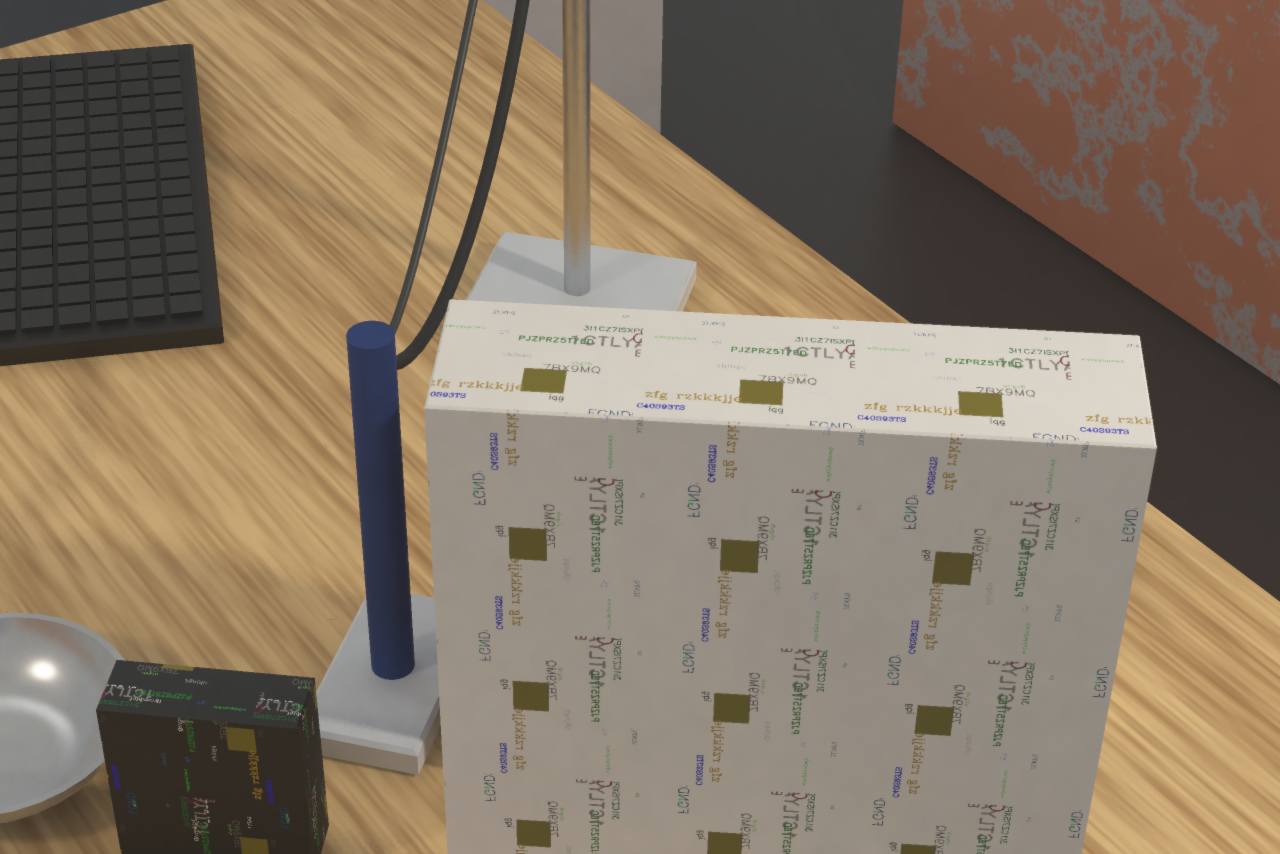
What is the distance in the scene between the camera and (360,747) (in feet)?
3.352

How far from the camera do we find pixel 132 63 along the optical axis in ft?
4.792

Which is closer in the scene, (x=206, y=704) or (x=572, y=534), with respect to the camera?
(x=572, y=534)

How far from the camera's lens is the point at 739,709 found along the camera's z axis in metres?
0.792

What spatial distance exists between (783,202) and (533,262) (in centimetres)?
134.4

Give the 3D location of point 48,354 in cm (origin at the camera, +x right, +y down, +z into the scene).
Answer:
(-30.4, -3.7, 124.7)

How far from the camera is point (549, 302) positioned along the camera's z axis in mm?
1273

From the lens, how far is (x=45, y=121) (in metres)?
1.409

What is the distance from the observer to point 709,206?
4.513 feet

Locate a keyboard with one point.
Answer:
(104,207)

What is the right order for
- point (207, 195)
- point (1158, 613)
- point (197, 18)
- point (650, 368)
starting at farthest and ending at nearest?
point (197, 18) > point (207, 195) > point (1158, 613) > point (650, 368)

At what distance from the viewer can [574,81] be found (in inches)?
47.17

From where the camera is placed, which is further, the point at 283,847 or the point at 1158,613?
the point at 1158,613

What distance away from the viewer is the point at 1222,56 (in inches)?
89.64

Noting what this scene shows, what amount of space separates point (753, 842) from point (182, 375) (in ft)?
1.718

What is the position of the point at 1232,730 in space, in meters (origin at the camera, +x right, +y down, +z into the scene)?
(0.257, 0.132, 1.053)

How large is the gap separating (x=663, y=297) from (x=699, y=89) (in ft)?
5.130

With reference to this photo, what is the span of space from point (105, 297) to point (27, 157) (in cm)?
15.3
